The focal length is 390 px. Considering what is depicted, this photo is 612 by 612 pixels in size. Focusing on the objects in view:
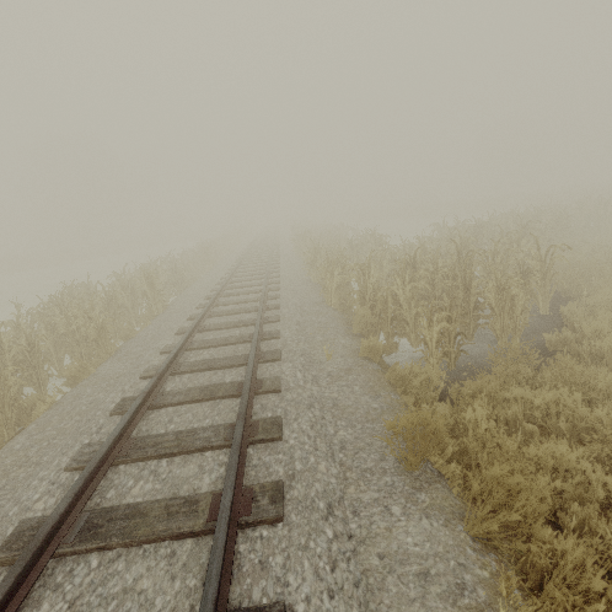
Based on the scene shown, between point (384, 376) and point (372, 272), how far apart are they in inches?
155

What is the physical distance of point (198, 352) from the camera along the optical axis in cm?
807

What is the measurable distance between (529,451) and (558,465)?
0.33 metres

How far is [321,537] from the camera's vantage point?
3392 mm

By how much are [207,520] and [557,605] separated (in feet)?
8.83

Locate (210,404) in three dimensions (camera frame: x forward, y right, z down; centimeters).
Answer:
(581, -138, 141)

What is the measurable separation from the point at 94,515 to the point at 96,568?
603 millimetres

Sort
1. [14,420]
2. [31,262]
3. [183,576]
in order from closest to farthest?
[183,576] → [14,420] → [31,262]

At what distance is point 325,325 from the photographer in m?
9.35

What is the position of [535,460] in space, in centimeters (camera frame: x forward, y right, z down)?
(400, 227, 152)

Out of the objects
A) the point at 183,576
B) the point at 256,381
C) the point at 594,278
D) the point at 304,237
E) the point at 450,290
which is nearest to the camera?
the point at 183,576

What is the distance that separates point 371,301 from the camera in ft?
30.1

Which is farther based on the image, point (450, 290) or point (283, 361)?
point (450, 290)

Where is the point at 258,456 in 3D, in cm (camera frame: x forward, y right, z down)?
(450, -53, 166)

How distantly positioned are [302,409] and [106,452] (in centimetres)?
238

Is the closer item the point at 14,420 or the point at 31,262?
the point at 14,420

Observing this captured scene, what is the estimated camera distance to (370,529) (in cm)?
357

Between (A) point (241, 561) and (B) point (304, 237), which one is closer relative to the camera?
(A) point (241, 561)

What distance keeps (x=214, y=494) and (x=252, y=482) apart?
394 mm

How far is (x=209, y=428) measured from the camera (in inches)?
200

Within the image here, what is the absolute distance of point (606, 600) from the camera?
2882 millimetres
